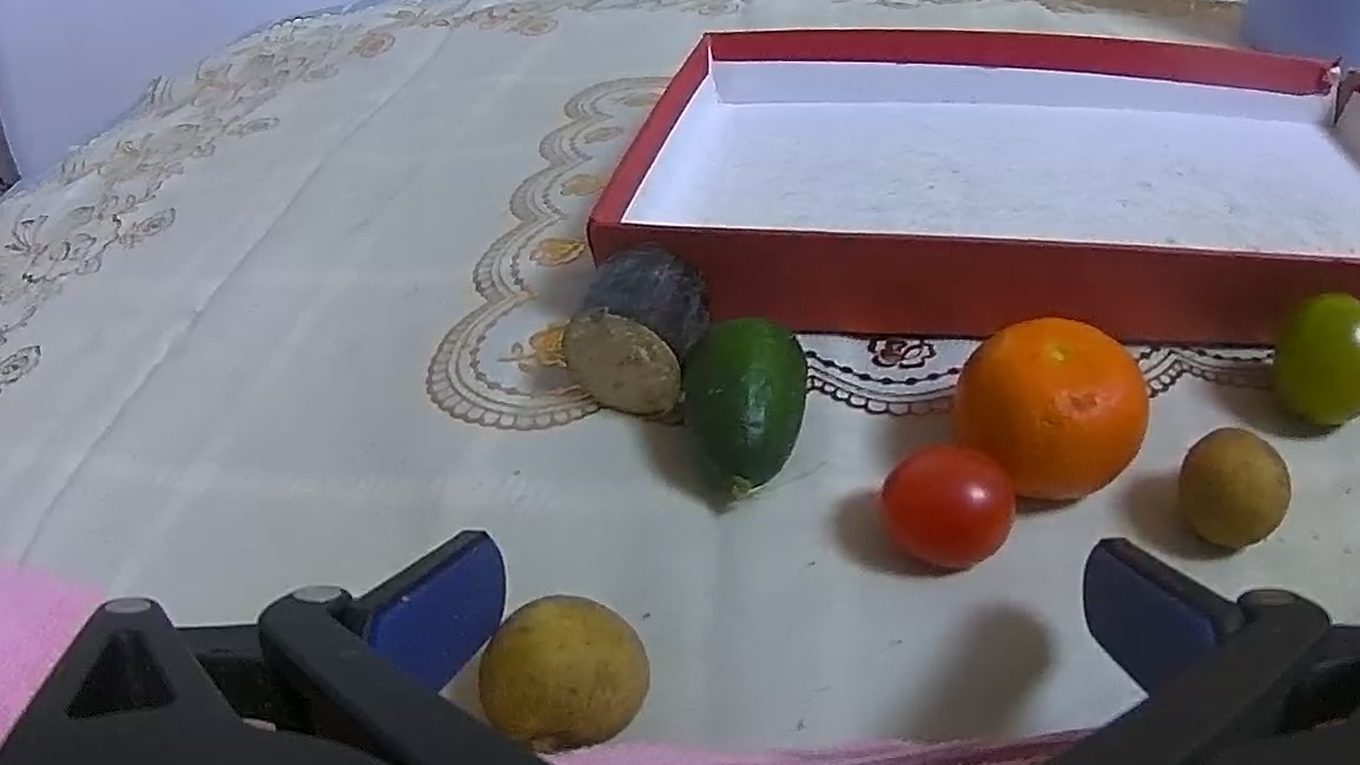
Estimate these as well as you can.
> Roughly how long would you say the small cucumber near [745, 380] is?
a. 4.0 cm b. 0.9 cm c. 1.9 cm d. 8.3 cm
a
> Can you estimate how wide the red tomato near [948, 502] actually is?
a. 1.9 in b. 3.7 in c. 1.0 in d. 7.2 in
c
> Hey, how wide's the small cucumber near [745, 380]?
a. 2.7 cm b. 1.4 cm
a
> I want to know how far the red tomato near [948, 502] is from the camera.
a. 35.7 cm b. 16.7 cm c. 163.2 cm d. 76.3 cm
b
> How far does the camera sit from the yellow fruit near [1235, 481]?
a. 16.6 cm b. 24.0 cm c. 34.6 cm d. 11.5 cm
a
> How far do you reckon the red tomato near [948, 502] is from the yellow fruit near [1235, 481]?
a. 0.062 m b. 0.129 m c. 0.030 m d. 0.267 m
a
